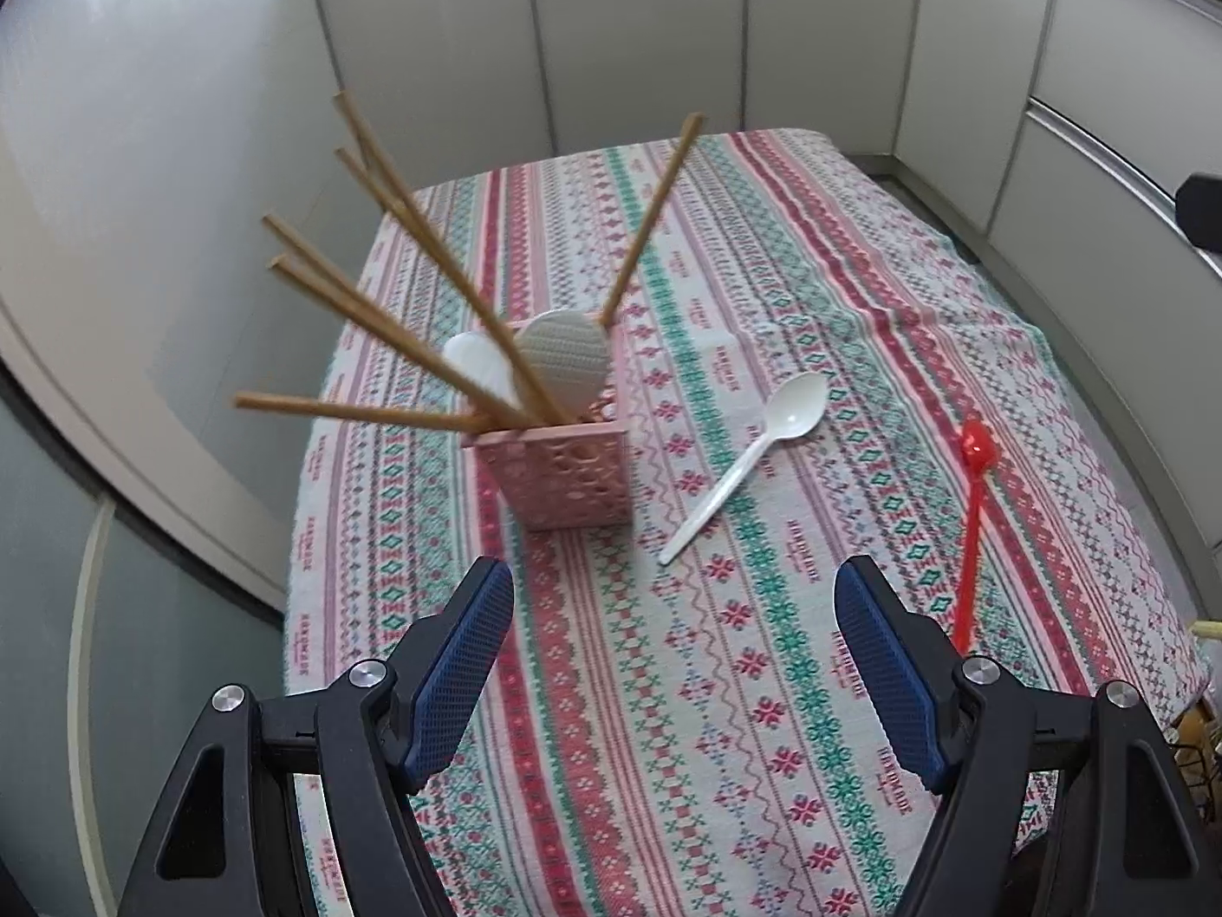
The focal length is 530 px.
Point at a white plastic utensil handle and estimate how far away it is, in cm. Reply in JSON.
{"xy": [753, 452], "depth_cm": 32.2}
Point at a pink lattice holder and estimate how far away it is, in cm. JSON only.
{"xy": [565, 476], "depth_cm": 26.0}
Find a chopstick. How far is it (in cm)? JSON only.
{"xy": [695, 120], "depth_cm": 22.4}
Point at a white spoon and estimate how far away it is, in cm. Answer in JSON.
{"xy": [796, 406], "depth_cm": 34.7}
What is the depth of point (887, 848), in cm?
19.1
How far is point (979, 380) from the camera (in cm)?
37.3
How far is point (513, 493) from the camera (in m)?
0.268
